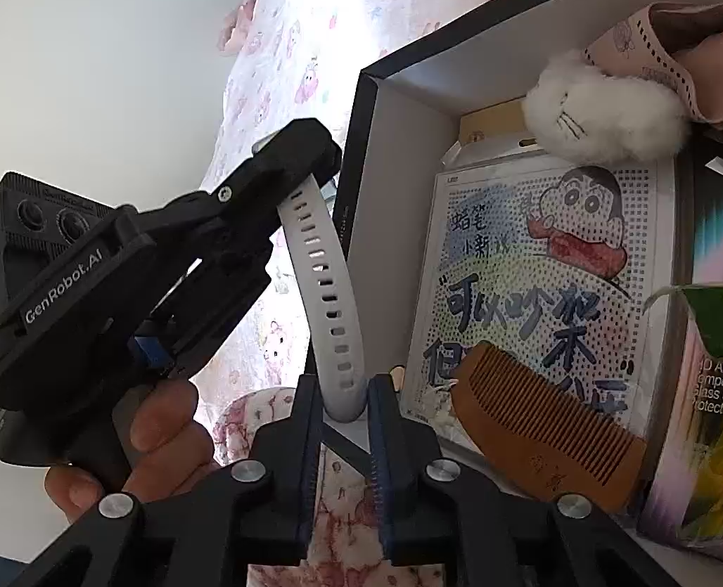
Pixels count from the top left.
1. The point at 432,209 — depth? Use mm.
296 mm.
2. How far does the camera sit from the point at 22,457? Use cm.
12.5 cm.
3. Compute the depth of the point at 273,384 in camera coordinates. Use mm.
545 mm.
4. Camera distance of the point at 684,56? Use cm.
11.1 cm.
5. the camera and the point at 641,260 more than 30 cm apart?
No.
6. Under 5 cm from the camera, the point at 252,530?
No.
